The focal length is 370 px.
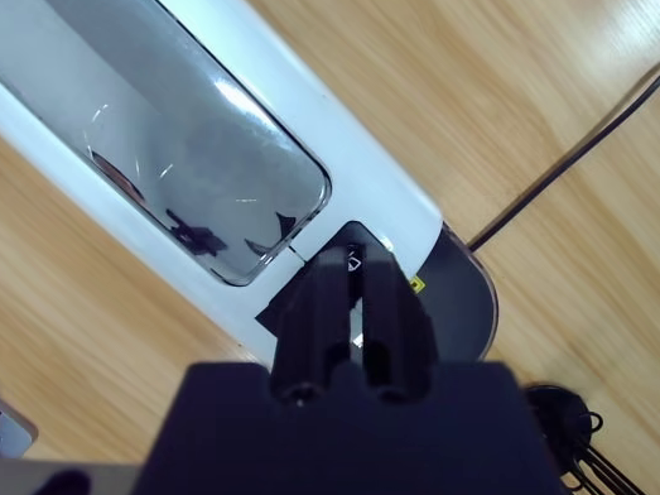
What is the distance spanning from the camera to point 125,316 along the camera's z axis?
345mm

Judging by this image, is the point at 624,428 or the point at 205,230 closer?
the point at 205,230

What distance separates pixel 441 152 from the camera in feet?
1.106

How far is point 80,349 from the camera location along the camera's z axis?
0.347m

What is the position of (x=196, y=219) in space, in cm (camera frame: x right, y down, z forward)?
(-4.3, -0.9, 12.3)

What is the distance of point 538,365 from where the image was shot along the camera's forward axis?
0.362m

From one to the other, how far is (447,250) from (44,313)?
1.175ft

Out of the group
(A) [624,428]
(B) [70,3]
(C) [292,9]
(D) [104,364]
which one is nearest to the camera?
(B) [70,3]

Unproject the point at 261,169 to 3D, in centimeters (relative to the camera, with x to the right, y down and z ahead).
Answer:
(-2.1, -2.4, 12.1)

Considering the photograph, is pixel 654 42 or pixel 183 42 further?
pixel 654 42

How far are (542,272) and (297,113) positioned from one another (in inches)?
12.58

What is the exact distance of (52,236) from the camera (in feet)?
1.103

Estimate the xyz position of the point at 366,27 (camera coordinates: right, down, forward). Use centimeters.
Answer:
(3.1, -18.3, 32.5)

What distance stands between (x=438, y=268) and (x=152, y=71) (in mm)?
135

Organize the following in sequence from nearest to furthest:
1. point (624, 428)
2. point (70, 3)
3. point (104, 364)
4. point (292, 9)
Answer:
1. point (70, 3)
2. point (292, 9)
3. point (104, 364)
4. point (624, 428)

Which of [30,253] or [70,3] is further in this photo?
[30,253]

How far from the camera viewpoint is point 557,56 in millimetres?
330

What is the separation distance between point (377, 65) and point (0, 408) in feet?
1.512

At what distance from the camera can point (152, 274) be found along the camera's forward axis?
34.2 cm

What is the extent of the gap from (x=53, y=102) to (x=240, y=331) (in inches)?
3.56

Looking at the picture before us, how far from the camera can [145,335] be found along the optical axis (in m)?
0.347

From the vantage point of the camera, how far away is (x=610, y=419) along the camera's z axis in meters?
0.371

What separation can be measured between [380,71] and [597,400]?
39.1 centimetres
